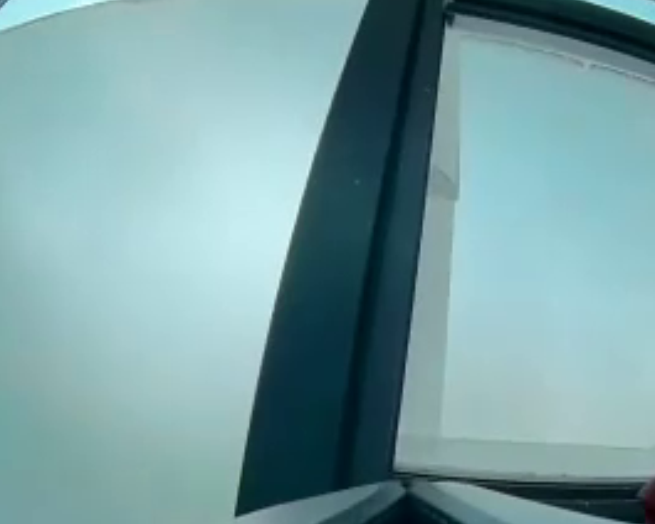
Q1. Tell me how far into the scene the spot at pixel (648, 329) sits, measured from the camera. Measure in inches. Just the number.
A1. 15.0

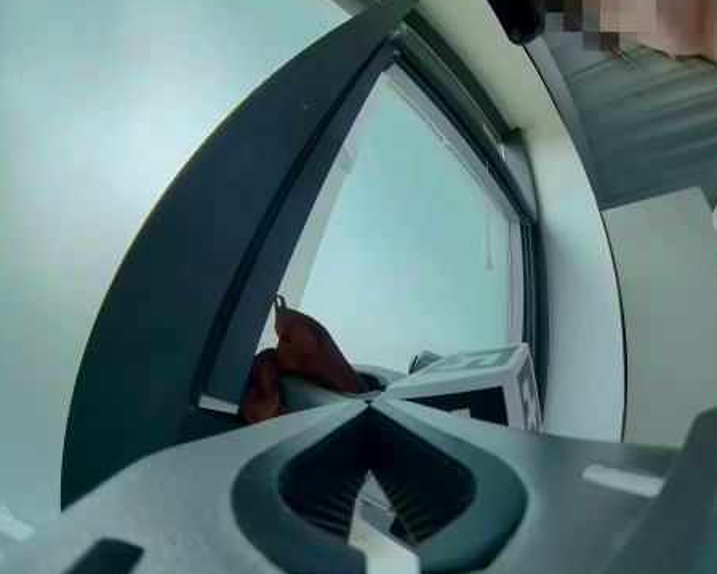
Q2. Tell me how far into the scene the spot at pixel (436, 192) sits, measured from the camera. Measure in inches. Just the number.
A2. 22.8

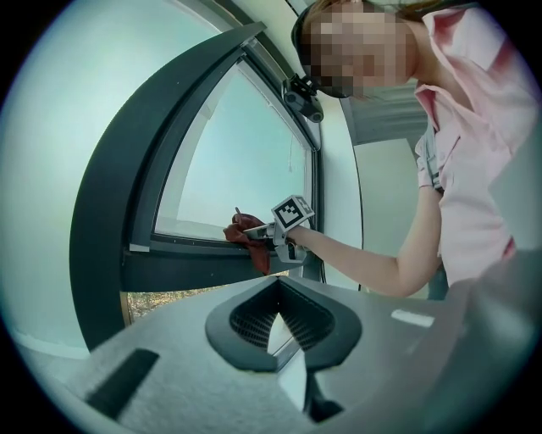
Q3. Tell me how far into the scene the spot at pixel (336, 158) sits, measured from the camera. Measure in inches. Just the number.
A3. 35.2

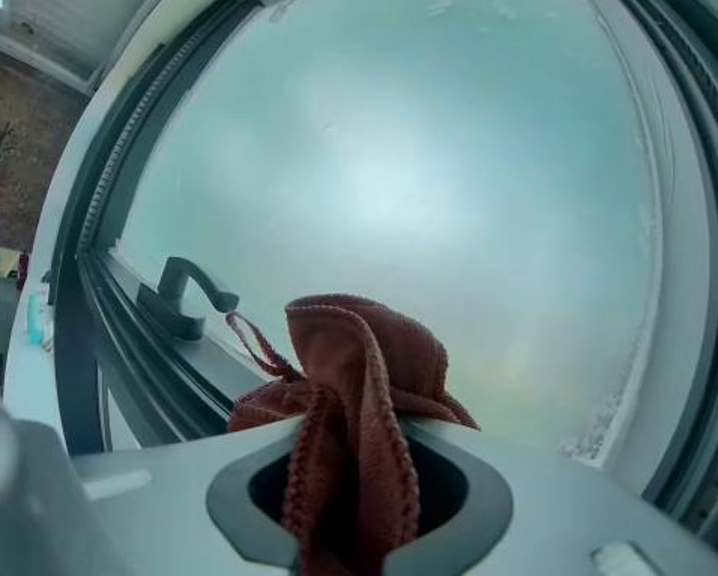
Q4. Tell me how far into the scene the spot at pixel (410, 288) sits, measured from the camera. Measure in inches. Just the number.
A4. 5.6

